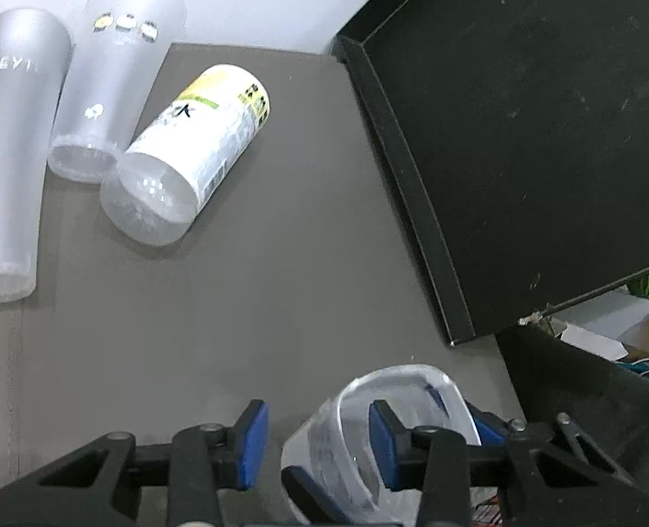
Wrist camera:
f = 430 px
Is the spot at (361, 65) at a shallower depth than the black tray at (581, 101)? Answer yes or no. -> no
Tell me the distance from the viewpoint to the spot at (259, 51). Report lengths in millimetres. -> approximately 383 mm
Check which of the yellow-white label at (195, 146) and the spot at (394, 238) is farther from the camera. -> the spot at (394, 238)
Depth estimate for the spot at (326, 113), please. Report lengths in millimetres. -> approximately 376 mm
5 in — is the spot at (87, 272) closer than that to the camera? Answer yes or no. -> no
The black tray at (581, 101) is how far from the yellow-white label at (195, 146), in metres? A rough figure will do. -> approximately 0.27 m
